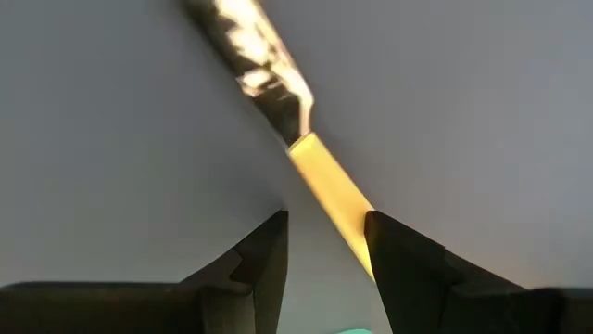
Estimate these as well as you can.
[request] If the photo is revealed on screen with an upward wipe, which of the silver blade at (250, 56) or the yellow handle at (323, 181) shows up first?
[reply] the yellow handle
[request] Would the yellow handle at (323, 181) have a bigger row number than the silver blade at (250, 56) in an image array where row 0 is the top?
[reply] yes
